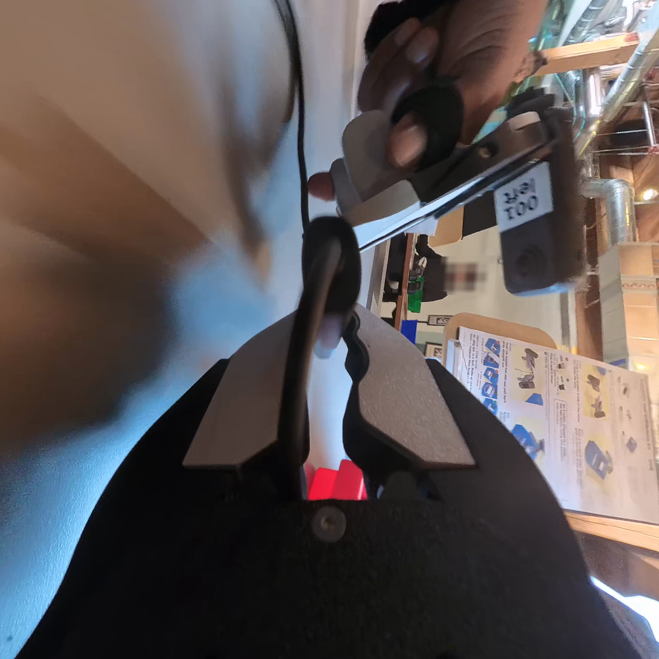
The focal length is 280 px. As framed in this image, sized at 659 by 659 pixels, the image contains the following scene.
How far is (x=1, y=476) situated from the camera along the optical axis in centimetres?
6.3

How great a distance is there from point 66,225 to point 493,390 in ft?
1.93

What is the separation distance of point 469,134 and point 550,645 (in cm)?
19.3

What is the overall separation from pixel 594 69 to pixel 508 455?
5562mm

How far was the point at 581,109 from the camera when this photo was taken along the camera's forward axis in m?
3.46

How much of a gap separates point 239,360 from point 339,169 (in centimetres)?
13.8

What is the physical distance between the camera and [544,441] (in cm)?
49.7

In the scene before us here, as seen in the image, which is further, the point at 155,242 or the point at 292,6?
the point at 292,6

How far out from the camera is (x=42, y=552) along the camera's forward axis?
2.83 inches

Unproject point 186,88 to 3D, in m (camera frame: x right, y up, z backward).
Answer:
(-0.051, 0.087, -0.099)

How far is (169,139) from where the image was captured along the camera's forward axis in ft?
0.31

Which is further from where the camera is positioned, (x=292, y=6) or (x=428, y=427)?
(x=292, y=6)

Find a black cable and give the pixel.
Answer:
(307, 356)

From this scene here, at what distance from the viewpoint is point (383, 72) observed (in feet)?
0.50

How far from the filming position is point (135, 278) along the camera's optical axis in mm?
89

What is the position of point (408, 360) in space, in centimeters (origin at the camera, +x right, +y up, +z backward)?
(2.7, -1.1, -9.4)

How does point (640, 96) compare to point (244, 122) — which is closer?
point (244, 122)

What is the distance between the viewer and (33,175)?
64mm
